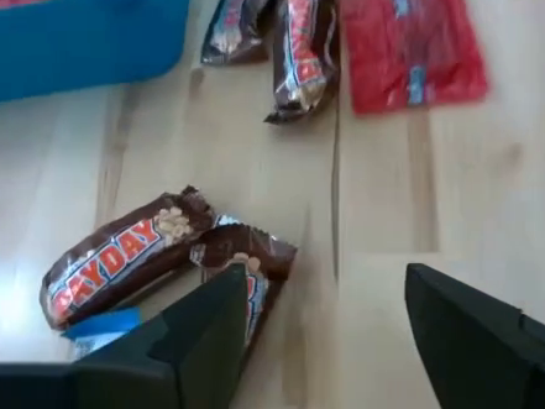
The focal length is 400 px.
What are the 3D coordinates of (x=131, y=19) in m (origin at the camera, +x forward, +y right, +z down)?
(0.204, -0.070, -0.093)

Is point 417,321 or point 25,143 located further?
point 25,143

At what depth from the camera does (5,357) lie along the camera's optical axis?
0.676 feet

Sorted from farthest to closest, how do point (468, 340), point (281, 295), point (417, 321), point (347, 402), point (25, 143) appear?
point (25, 143) > point (281, 295) > point (347, 402) > point (417, 321) > point (468, 340)

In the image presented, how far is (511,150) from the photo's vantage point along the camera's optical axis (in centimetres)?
17.2

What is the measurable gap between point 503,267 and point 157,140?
0.601ft

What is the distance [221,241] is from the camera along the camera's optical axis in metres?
0.175

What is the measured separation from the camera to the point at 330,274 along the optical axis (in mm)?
176

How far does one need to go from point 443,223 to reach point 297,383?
0.092m

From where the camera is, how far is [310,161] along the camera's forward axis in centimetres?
19.7

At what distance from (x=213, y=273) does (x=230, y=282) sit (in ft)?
0.265

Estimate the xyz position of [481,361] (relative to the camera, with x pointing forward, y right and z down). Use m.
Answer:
(0.069, 0.037, 0.028)

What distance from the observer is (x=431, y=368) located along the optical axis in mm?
89

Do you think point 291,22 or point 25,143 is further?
point 25,143

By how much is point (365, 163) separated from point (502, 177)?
6.0 cm

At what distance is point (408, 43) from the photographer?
195 mm

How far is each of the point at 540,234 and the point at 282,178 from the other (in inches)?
4.53

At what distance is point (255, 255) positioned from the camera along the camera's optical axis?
0.559 feet

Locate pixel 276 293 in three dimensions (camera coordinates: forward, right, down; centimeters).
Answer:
(17.7, 0.2, 4.0)

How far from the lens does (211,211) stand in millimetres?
192

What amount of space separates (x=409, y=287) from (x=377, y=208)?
8.1cm

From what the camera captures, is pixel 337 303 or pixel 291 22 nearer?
pixel 337 303

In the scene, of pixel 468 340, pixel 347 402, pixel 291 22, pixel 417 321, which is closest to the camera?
pixel 468 340
